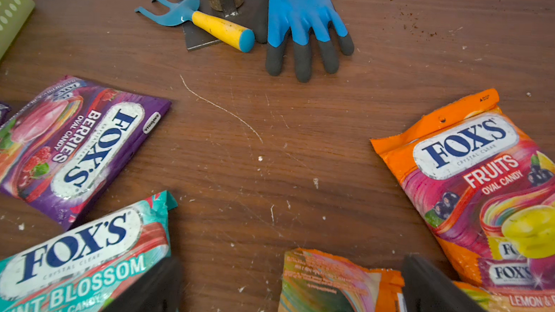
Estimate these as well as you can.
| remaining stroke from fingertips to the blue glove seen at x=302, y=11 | 29 cm. |
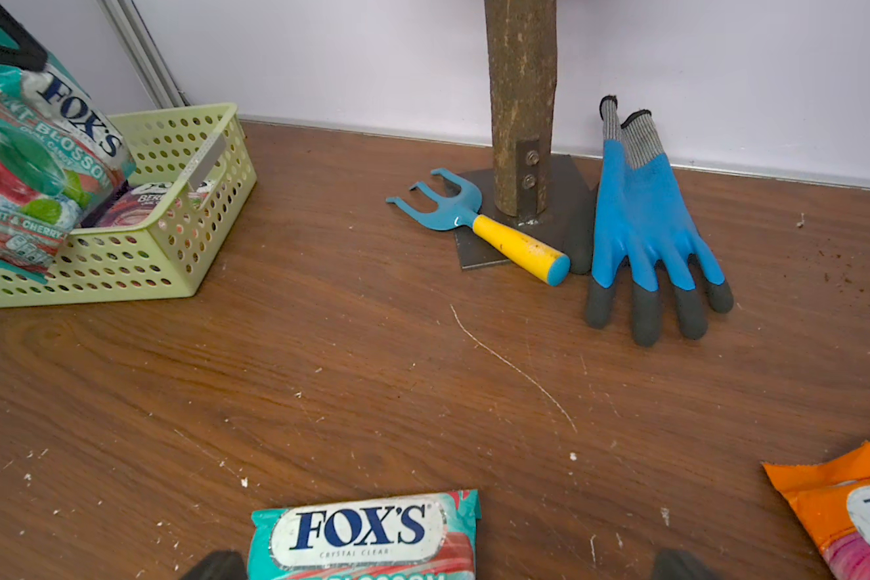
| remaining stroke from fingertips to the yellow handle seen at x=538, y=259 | 28 cm. |
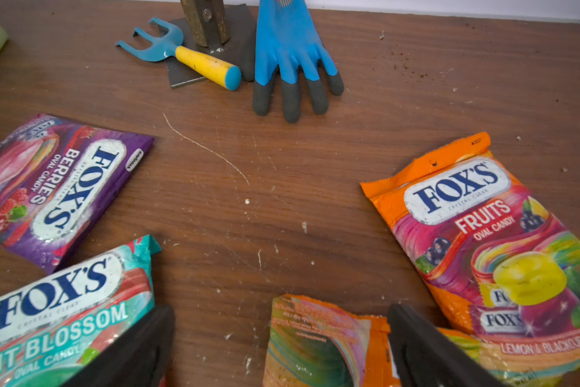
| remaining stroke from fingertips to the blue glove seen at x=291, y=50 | 27 cm. |
